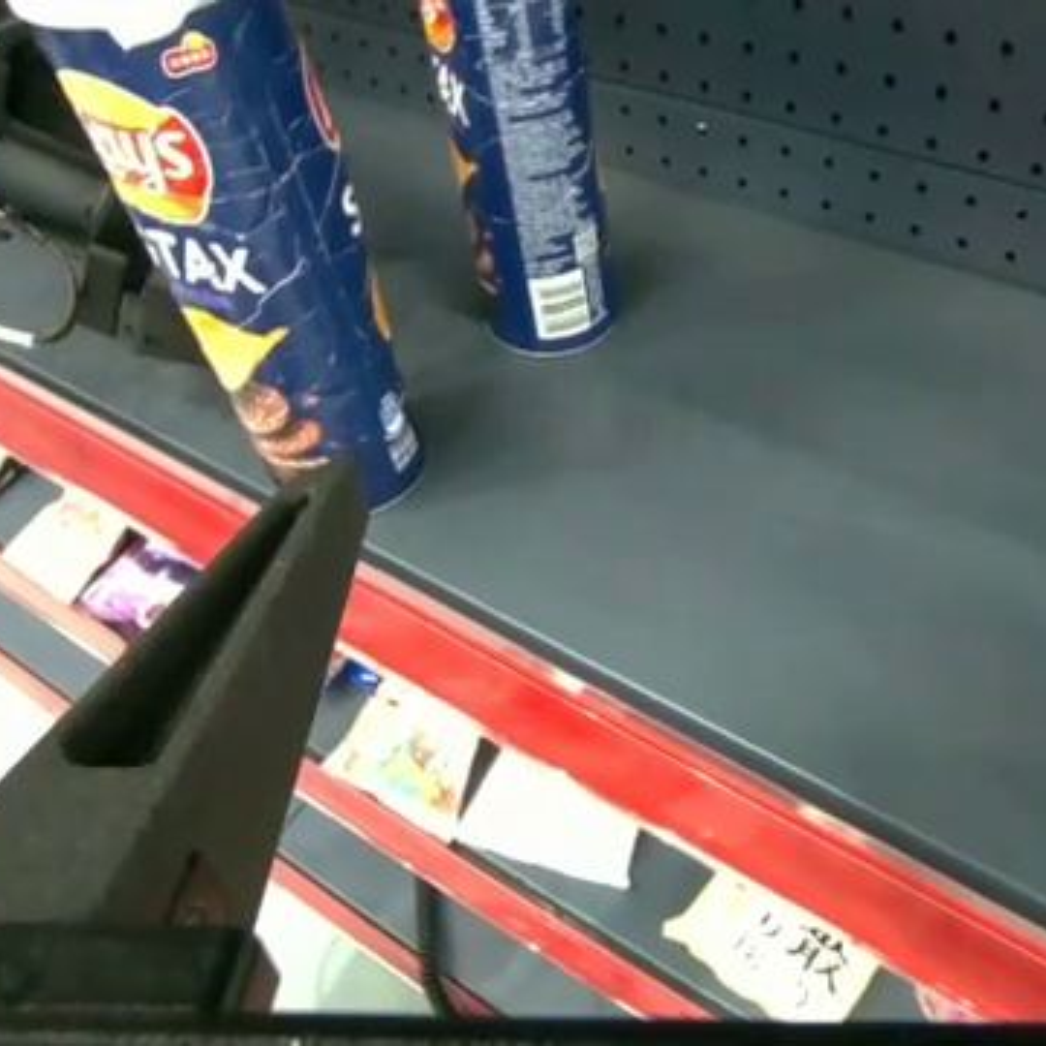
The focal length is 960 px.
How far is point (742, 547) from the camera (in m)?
0.373
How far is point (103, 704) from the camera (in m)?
0.083
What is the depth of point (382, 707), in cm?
77.1
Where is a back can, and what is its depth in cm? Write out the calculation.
Location: (512, 126)
Opposite edges: (458, 182), (593, 163)
Span in the image = √((593 − 458)² + (182 − 163)²) = 136 px
Real span ≈ 5.4 cm
Depth = focal length × real span / span in the image = 960 × 5.4 / 136 = 38.1 cm
